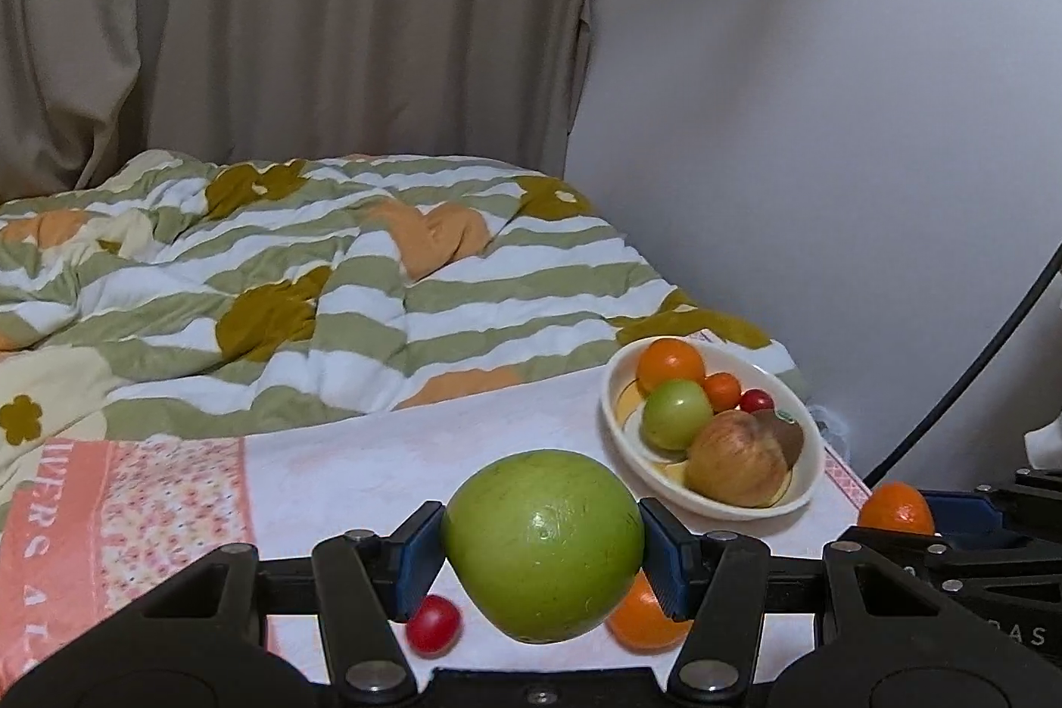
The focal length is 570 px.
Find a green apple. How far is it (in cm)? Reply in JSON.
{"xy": [544, 531], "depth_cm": 12.1}
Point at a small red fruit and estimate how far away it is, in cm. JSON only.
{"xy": [435, 627], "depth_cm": 27.8}
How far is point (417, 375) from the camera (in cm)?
72.0
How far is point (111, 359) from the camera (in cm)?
57.0
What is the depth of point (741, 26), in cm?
88.4
